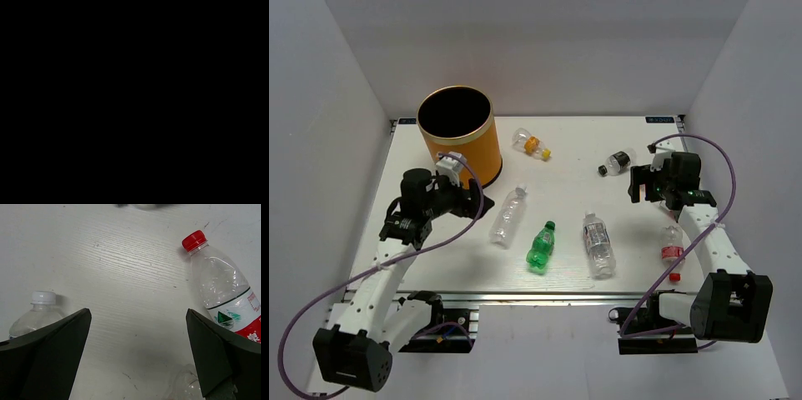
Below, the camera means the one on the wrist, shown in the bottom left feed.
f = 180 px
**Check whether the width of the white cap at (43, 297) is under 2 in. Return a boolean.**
true

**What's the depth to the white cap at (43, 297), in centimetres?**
24.3 cm

